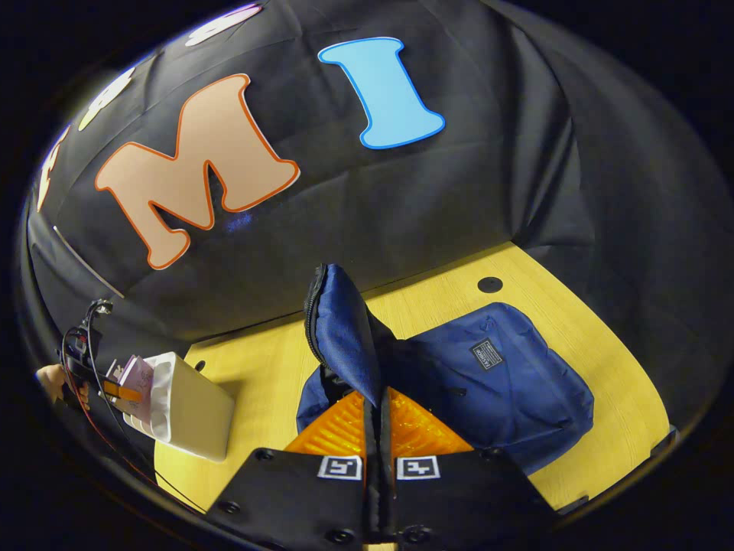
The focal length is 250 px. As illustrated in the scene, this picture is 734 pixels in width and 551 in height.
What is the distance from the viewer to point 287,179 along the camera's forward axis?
332 mm

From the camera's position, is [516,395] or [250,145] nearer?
[516,395]

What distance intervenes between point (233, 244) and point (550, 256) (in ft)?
2.285

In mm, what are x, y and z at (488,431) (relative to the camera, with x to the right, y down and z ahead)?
(129, 191, 189)

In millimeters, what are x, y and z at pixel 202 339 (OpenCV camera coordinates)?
(-438, 186, 522)

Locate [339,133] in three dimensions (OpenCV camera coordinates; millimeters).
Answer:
(-44, -240, 308)

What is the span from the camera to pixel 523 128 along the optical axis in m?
0.331

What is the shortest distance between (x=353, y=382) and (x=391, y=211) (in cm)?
35.0

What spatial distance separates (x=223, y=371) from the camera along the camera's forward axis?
456 mm

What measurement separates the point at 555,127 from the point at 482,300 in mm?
468

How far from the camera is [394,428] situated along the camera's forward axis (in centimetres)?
8.9

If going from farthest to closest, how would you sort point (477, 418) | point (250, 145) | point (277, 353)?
point (277, 353), point (250, 145), point (477, 418)

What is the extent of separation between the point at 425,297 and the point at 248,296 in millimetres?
357

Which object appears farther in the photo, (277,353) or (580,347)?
(277,353)

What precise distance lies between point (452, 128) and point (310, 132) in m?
0.233

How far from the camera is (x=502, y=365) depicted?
253 mm

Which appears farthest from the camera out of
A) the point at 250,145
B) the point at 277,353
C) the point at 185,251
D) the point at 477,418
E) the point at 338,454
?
the point at 277,353

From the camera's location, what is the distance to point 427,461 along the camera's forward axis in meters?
0.059

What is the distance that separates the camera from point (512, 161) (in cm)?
38.2

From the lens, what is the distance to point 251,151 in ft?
0.946

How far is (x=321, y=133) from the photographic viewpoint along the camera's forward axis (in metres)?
0.302

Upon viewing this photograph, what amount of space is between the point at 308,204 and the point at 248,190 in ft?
0.334
